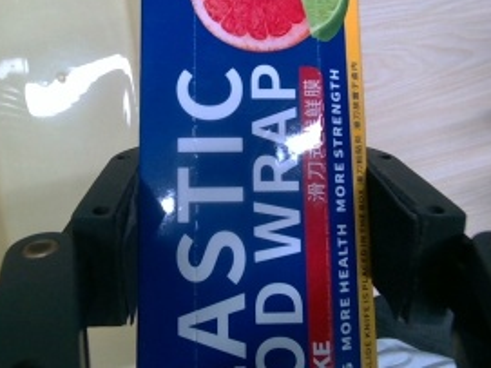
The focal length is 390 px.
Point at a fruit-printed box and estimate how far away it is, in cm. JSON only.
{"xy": [256, 281], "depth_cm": 8.4}
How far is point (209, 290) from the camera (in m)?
0.08
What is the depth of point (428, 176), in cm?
44.1
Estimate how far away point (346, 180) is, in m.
0.09
